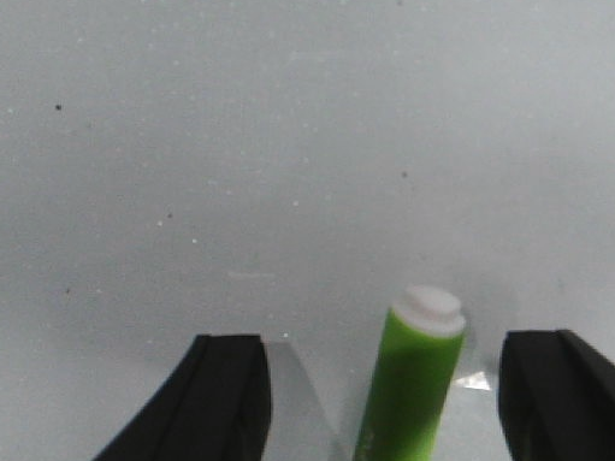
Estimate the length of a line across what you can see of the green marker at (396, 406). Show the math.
True size ≈ 1.5 cm
Edges: (367, 399), (441, 417)
Size in the image = √((441 - 367)² + (417 - 399)²) = 76 px
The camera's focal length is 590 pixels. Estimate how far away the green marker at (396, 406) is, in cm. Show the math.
Depth = focal length × true size / size in the image = 590 × 1.5 / 76 = 11.6 cm
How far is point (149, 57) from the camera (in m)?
0.116
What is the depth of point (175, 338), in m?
0.128
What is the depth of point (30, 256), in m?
0.125
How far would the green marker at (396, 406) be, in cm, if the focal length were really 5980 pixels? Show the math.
Depth = focal length × true size / size in the image = 5980 × 1.5 / 76 = 118.0 cm
